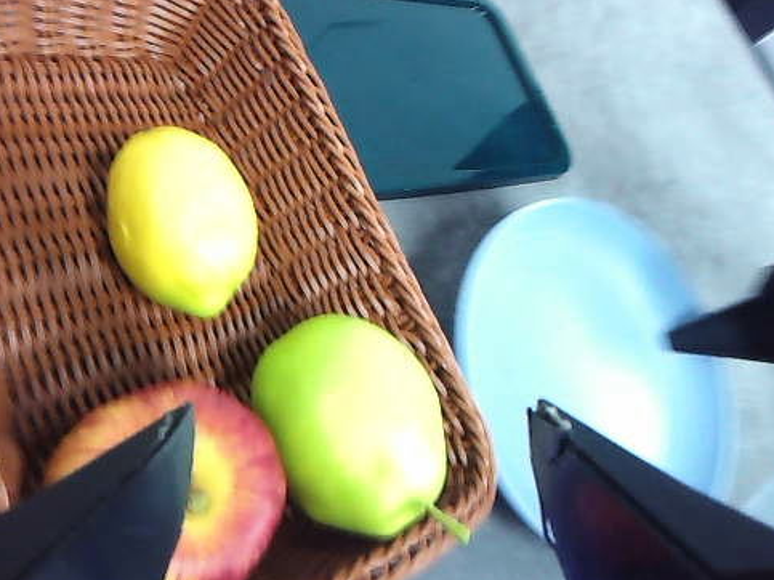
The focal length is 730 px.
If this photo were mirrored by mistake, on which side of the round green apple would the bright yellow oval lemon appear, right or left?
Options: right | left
right
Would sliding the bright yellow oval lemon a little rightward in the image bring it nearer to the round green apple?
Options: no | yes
yes
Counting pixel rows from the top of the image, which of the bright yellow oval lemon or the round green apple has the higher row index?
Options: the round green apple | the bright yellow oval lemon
the round green apple
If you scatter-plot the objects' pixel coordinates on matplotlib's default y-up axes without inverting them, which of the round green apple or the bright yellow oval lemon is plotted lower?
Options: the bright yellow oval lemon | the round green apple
the bright yellow oval lemon
